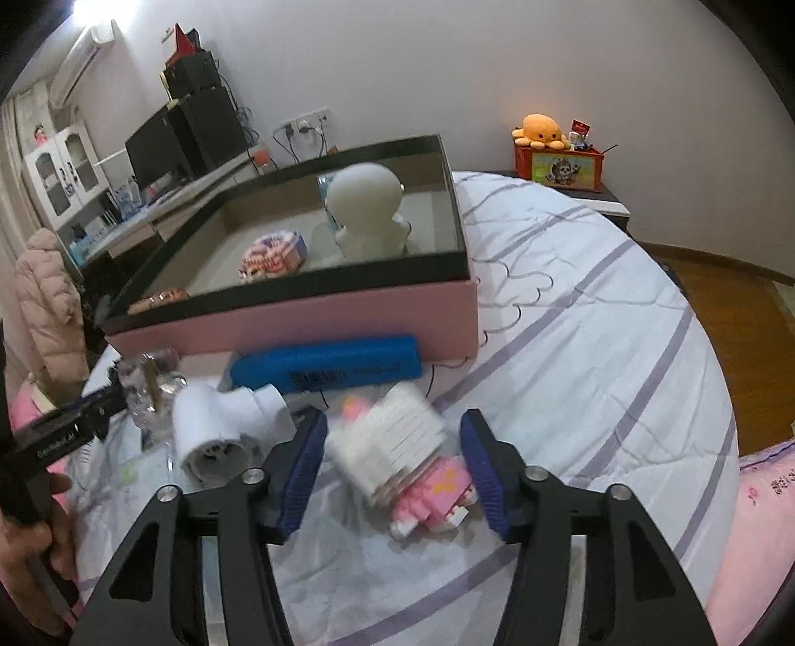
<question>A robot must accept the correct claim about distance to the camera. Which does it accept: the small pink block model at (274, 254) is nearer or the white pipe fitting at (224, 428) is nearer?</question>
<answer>the white pipe fitting is nearer</answer>
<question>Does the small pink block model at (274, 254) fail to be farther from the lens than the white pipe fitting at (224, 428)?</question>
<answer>no</answer>
